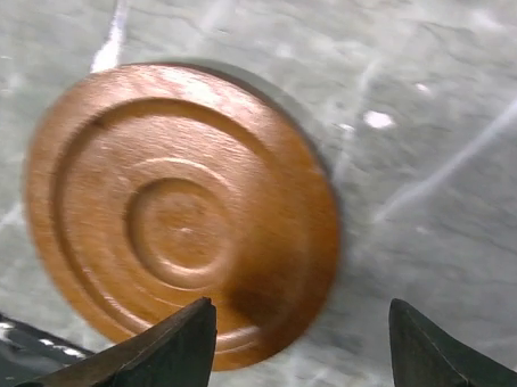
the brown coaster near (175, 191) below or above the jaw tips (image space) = above
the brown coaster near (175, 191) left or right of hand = left
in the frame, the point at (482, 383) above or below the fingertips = below
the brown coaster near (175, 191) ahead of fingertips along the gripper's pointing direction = 3.1 cm
